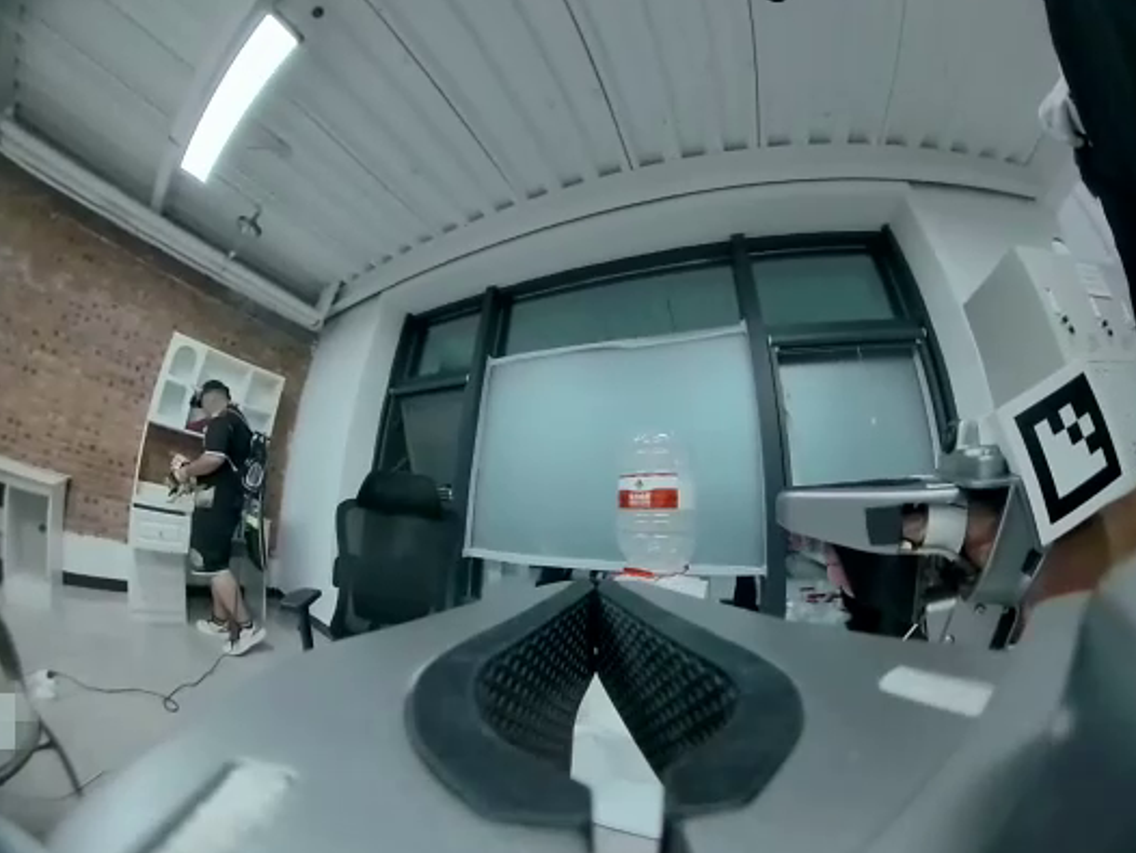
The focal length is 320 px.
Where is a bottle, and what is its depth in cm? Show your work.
Position in the image: (655, 521)
Endpoints: (618, 505), (694, 505)
Size in the image = 694 - 618 = 76 px
Actual size ≈ 21.6 cm
Distance from the camera = focal length · actual size / size in the image = 320 · 21.6 / 76 = 90.9 cm
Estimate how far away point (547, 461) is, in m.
1.786
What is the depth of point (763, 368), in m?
1.414
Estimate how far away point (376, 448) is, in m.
2.196
